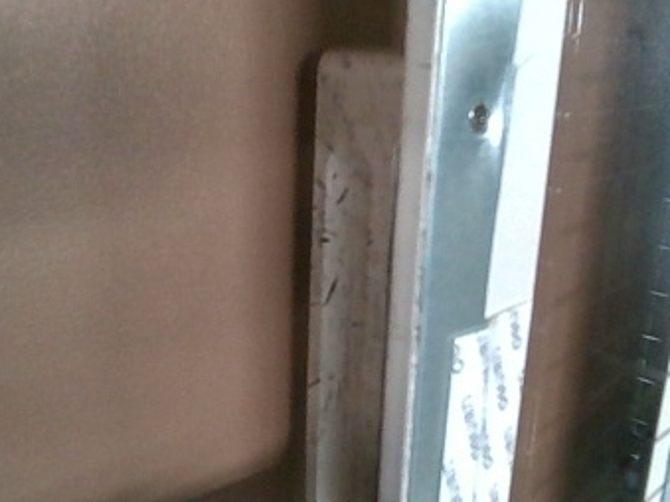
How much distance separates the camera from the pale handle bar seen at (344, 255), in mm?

It's about 151mm away.

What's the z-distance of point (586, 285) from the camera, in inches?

I'd estimate 9.8in.

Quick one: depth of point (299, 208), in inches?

The depth is 6.5in.

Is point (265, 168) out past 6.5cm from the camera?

yes

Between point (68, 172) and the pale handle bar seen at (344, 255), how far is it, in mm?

Best guess: 52mm.

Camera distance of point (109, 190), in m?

The camera is 0.135m from point (109, 190).

